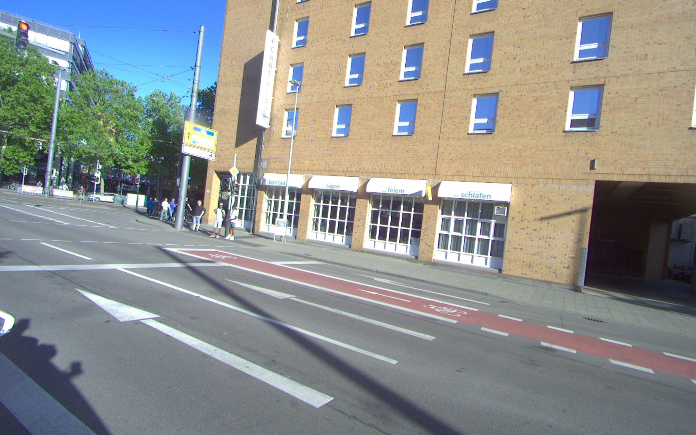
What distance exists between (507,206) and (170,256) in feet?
44.3

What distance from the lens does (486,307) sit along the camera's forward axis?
922cm

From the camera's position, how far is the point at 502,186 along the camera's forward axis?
15.7 metres

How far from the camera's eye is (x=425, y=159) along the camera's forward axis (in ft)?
57.9

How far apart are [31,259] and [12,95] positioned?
55742 millimetres

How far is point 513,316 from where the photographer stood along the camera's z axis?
8.50 metres

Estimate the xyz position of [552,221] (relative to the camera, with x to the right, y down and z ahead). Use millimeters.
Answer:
(8343, -216, 14678)

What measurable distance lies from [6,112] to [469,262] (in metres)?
58.1

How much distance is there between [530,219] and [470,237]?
8.71 feet

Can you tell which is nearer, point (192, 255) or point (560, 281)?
point (192, 255)

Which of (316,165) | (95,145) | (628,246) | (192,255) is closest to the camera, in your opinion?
(192,255)

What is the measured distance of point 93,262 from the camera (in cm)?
800

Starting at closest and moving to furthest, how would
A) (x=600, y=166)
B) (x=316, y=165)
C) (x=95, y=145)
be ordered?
(x=600, y=166)
(x=316, y=165)
(x=95, y=145)

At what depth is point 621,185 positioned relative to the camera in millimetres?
14866

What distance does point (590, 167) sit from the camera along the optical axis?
556 inches

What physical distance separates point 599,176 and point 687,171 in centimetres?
257

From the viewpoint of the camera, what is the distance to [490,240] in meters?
16.1

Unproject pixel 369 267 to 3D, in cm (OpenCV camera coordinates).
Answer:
(79, 152, 1402)

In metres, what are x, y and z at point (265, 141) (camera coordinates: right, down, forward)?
(-5.51, -5.37, 23.35)

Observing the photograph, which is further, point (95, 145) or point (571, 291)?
point (95, 145)

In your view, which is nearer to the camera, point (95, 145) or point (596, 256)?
point (596, 256)

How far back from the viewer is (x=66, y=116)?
51.8m

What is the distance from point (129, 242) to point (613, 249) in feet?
93.9
